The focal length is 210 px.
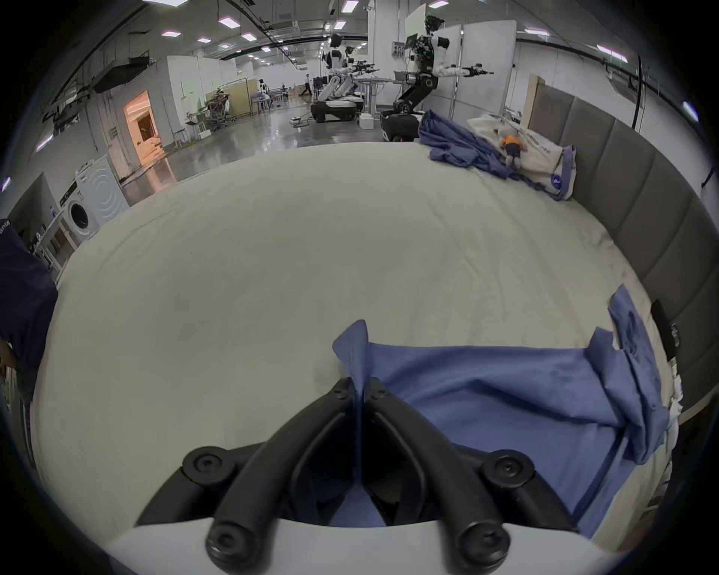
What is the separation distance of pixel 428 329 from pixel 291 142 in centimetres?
284.8

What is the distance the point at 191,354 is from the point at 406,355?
0.187 m

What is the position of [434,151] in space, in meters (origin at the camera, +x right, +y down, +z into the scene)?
(0.187, -0.340, 0.436)

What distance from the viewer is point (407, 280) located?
20.2 cm

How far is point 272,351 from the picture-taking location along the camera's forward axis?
0.157 meters

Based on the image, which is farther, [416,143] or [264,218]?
[416,143]

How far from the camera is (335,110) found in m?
2.511

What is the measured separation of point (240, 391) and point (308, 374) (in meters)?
0.058

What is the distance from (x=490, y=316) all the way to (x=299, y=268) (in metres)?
0.195

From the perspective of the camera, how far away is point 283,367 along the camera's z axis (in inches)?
5.93

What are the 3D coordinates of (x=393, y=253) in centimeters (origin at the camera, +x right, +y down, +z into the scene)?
(3.6, -3.7, 22.4)

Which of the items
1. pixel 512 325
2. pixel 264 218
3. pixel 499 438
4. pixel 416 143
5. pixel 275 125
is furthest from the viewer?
pixel 275 125

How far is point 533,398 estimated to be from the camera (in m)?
0.115

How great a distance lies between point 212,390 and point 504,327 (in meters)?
0.264

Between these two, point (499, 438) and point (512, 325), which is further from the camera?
point (512, 325)

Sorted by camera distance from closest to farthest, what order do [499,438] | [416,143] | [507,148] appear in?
1. [499,438]
2. [507,148]
3. [416,143]

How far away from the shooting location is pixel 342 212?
273 millimetres

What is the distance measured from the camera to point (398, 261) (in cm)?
21.7

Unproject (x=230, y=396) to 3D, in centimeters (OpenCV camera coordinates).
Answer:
(-10.1, 8.4, 13.3)

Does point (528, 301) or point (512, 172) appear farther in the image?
point (512, 172)

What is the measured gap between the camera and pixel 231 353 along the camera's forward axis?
6.07 inches

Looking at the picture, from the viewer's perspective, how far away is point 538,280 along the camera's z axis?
20.6 centimetres

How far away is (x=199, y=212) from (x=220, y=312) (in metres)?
0.244
